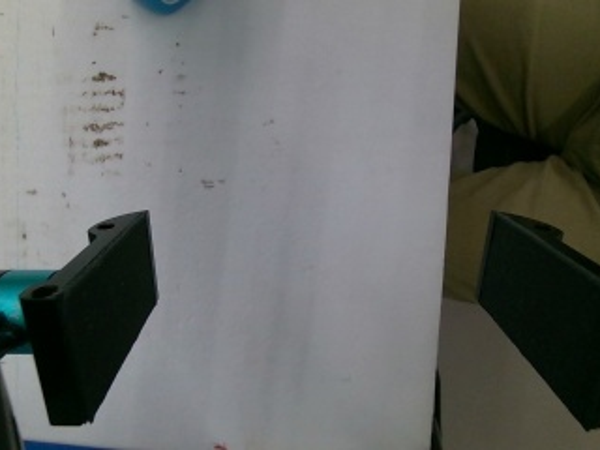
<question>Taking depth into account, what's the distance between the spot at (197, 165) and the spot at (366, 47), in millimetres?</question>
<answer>About 136 millimetres.</answer>
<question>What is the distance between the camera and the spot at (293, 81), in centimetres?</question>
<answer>About 26.9 centimetres.</answer>
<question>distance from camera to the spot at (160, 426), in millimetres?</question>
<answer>About 281 millimetres.</answer>
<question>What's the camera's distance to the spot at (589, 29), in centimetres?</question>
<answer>About 38.2 centimetres.</answer>
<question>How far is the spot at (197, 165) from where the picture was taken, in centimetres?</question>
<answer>About 27.2 centimetres.</answer>
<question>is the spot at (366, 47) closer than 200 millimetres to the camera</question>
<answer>No.</answer>
